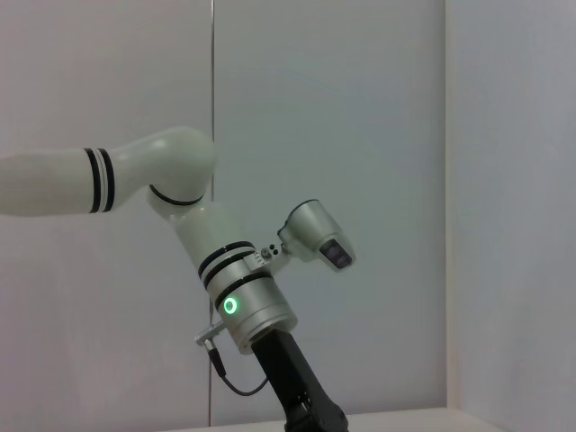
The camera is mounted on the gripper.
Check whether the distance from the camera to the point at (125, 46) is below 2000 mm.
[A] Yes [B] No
[A] Yes
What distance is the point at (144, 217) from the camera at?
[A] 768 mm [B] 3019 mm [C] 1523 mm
[A] 768 mm
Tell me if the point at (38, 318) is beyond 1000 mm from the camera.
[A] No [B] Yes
[A] No
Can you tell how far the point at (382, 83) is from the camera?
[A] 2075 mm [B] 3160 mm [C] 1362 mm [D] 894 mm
[D] 894 mm
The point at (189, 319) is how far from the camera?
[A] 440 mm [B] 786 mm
[B] 786 mm
